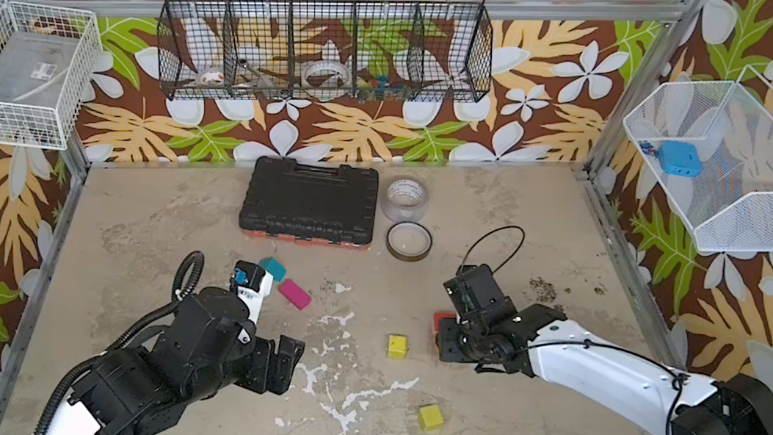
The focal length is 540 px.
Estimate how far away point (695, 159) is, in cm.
87.6
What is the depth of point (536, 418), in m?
0.878
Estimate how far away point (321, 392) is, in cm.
89.9
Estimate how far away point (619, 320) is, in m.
0.990
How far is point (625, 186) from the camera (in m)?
1.168
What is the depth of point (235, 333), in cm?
54.3
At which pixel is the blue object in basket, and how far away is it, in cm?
(681, 159), 87.2 cm
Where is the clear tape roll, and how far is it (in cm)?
(404, 198), 116.5 cm
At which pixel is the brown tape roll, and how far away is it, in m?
(400, 258), 1.070 m
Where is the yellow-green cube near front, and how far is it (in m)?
(432, 418), 0.850 m
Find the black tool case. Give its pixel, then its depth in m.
(284, 198), 1.110 m
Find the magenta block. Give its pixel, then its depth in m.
(298, 297), 1.010 m
